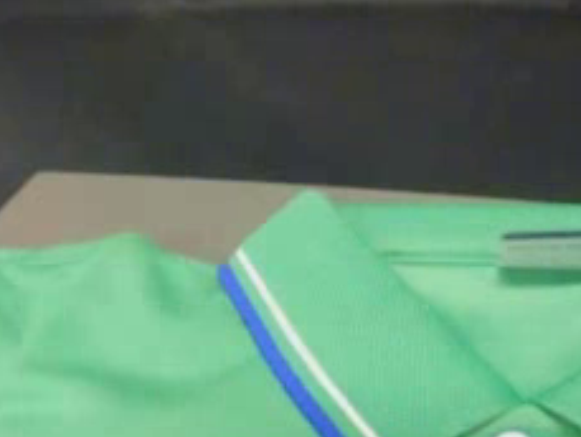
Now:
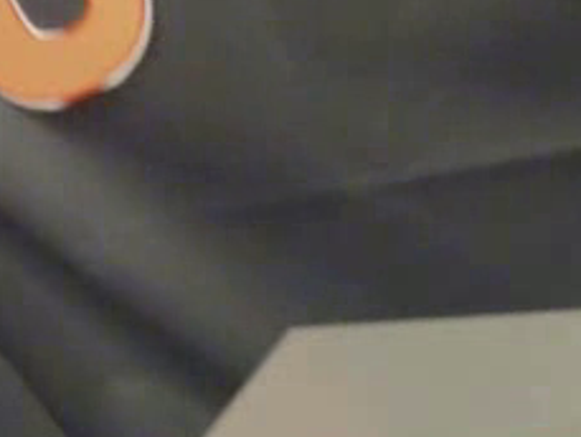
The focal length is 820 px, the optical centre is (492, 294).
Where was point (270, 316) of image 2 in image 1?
[23, 151]
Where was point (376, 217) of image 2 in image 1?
[163, 56]
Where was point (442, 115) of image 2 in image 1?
out of view
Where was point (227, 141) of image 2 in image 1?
out of view
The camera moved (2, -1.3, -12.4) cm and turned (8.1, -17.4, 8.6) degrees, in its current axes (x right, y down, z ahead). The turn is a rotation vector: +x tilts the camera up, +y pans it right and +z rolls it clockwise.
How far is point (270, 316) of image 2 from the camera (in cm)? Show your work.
In image 1: (23, 151)
Lens distortion: too large to triangulate
Depth by eye ≈ 84.5 cm
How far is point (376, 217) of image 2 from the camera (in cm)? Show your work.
In image 1: (163, 56)
Lens distortion: too large to triangulate
Depth by eye ≈ 74.2 cm
